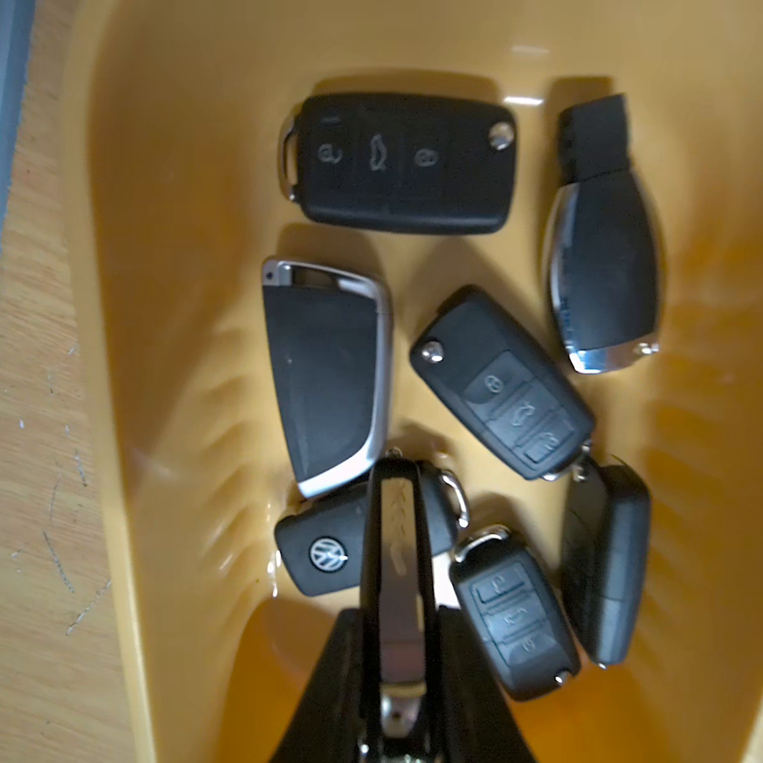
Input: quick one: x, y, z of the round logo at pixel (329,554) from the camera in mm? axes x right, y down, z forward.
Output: (-23, 56, 153)
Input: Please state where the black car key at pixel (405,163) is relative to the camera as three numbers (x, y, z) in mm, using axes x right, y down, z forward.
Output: (4, -60, 124)
